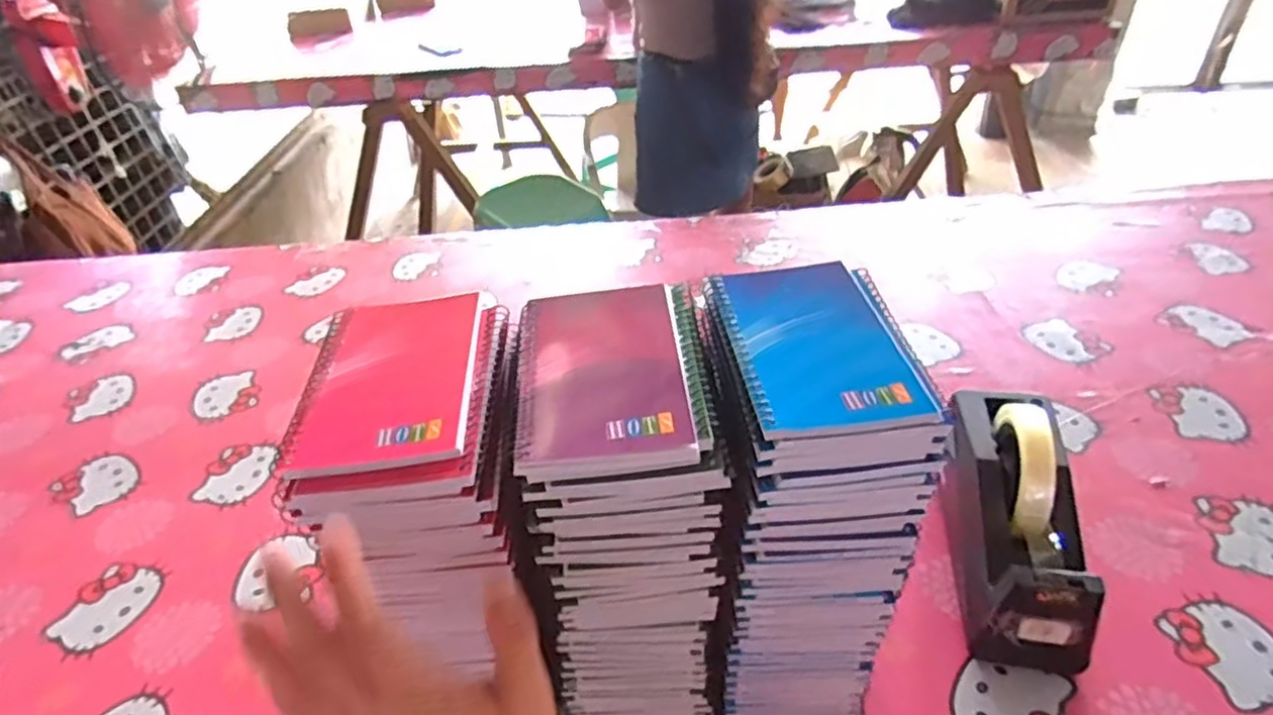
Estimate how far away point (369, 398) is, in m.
0.357
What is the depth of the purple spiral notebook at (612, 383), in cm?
35.6
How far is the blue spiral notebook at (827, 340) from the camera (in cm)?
36.3
